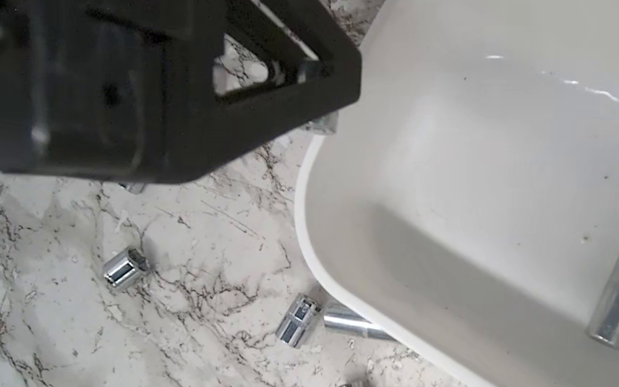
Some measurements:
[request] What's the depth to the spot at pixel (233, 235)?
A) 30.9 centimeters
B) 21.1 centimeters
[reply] A
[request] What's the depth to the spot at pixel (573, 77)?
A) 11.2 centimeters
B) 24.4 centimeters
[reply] B
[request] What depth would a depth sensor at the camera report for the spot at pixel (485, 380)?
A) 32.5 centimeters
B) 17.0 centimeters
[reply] B
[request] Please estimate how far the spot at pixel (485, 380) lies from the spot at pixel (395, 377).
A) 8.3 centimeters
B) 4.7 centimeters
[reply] A
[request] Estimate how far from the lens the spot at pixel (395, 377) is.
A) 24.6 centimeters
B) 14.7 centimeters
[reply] A
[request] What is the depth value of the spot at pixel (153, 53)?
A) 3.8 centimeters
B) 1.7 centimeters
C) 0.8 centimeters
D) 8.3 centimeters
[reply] D
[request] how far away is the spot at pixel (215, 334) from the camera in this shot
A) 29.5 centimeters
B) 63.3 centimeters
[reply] A
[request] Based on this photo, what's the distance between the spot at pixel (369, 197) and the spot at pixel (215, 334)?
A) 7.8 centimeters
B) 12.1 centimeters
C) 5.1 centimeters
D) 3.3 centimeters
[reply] B
